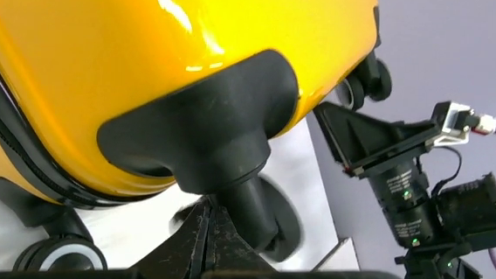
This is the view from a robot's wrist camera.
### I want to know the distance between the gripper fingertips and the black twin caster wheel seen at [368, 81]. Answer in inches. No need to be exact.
12 inches

